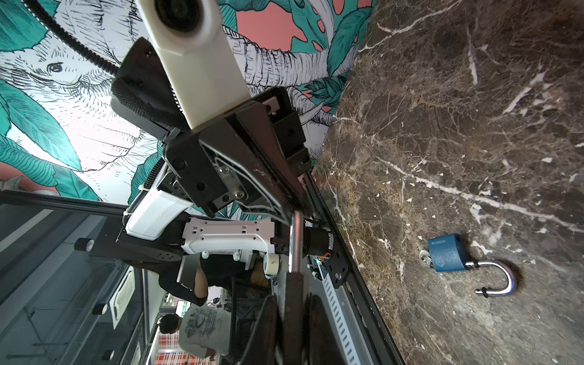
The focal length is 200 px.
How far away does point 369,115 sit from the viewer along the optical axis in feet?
1.47

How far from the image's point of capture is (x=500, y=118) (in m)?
0.22

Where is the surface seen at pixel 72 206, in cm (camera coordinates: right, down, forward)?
(-71.9, 5.2, 67.6)

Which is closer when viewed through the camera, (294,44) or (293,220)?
(293,220)

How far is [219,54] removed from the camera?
12.7 cm

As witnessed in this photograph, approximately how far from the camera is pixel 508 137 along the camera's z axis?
0.21m

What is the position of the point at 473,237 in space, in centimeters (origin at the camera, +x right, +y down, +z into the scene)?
(20.6, 5.0, 22.8)

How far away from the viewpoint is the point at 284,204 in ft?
0.30

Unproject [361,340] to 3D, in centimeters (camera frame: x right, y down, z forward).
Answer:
(12.7, 24.9, 35.9)

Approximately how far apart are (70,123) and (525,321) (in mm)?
943

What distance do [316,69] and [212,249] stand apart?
1.762 ft

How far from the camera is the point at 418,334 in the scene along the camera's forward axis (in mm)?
269

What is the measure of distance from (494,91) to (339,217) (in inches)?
13.04

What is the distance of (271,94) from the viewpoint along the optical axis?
0.16 metres

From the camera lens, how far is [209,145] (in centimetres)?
12.3

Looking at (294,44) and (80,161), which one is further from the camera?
(80,161)

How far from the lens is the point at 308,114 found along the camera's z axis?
664 millimetres

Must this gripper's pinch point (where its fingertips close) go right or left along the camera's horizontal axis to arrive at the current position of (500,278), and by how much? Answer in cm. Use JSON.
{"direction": "right", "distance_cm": 21.0}

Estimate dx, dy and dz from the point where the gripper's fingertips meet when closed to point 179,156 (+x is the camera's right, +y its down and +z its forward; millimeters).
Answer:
(-71, -71, 39)

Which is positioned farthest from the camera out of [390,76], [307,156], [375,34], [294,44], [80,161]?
[80,161]

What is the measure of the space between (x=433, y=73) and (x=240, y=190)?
34.6cm

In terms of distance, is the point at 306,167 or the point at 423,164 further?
the point at 423,164

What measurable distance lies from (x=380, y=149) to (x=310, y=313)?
1.244ft

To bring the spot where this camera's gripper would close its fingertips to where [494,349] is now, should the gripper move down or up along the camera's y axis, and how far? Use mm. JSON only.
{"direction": "down", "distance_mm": 94}

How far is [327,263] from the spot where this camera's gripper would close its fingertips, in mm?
426

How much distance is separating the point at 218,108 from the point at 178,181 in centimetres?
5.6

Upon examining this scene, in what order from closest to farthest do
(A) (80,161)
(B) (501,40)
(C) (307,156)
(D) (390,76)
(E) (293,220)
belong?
(E) (293,220), (C) (307,156), (B) (501,40), (D) (390,76), (A) (80,161)
